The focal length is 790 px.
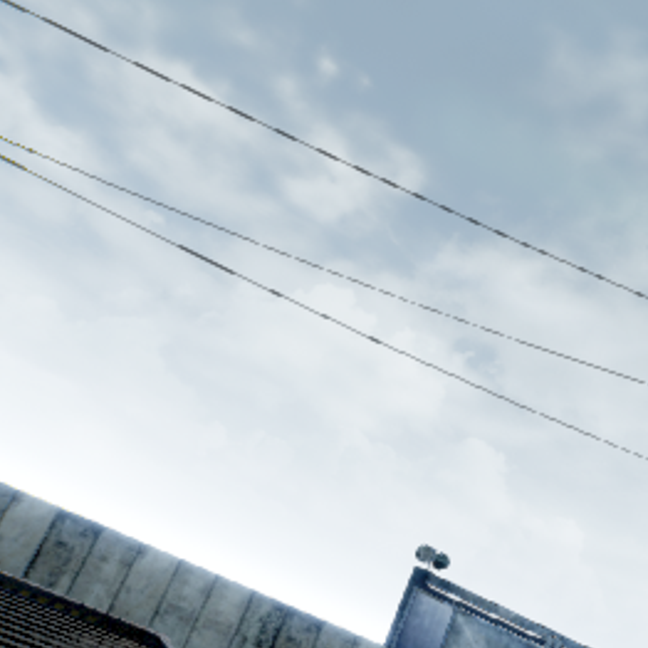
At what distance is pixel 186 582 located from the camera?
77.8ft

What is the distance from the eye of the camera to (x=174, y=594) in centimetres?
2356

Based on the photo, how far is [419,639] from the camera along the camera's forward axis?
25436 mm

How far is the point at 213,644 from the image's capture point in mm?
23638

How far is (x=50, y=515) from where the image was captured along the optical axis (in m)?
23.0

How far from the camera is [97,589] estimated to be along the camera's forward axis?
23.0 m

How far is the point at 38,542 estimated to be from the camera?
2275cm

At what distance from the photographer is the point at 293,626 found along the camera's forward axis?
80.1 ft

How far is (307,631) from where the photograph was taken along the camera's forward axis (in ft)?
80.5
